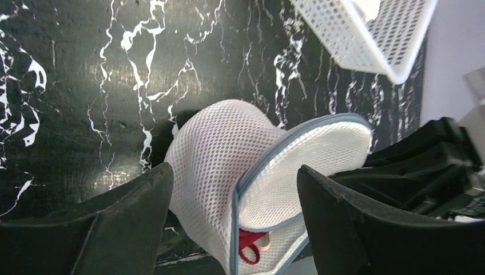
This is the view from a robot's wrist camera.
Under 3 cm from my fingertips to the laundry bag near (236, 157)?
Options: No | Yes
No
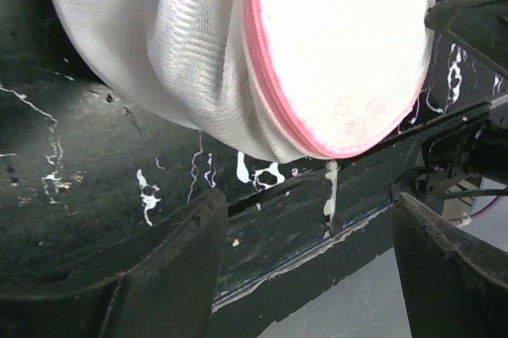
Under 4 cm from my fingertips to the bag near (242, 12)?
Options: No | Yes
No
